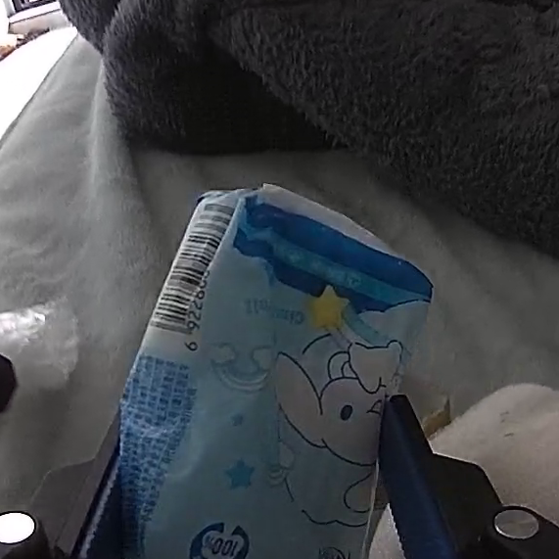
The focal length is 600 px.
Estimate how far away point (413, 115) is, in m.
0.23
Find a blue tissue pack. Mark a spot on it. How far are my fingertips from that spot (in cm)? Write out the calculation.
Where the fingertips would meet: at (268, 420), depth ≈ 12.9 cm
Blue tissue pack: at (283, 330), depth ≈ 10.2 cm
Forward = object depth - fingertip depth = 10.2 - 12.9 = -2.7 cm
Right of the fingertips ≈ 0.2 cm
Down from the fingertips ≈ -2.4 cm
Total distance = √(forward² + right² + down²) = √((-2.7)² + 0.2² + (-2.4)²) = 3.6 cm
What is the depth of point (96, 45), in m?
0.40
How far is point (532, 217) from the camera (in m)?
0.23
